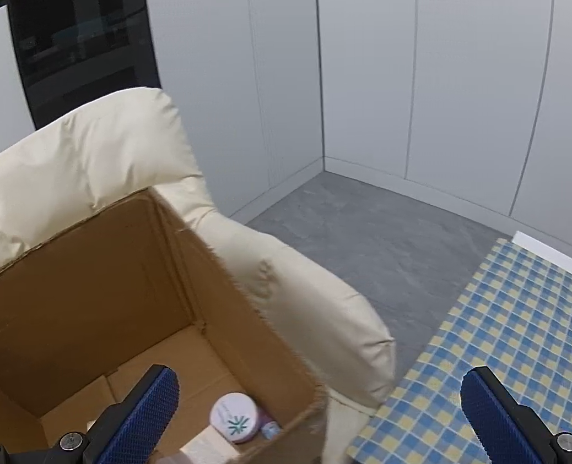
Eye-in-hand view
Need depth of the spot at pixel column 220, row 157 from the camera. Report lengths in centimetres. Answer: Maybe 115.3 centimetres.
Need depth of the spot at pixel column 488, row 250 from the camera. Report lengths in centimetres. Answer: Maybe 109.9 centimetres.
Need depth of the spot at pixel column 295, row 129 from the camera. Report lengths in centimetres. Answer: Maybe 139.5 centimetres.
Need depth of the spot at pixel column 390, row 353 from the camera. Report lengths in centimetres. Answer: Maybe 30.9 centimetres.
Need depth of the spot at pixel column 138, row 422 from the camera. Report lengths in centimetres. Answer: Maybe 7.8 centimetres.
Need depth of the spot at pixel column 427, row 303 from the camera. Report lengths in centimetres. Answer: Maybe 95.6 centimetres.
